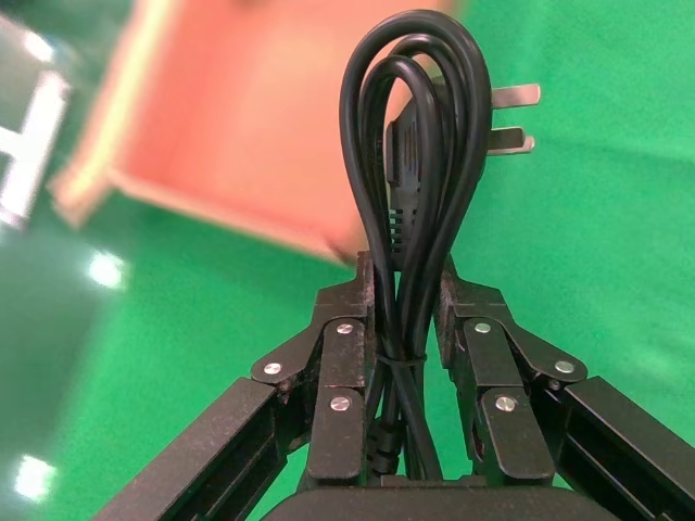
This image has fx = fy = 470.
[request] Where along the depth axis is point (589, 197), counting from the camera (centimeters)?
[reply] 25.3 cm
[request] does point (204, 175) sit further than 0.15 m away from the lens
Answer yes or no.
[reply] yes
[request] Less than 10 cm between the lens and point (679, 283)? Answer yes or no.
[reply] no
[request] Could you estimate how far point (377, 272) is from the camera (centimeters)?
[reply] 14.6 cm
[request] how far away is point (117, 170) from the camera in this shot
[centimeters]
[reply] 29.7 cm
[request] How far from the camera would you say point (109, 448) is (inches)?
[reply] 13.7 in
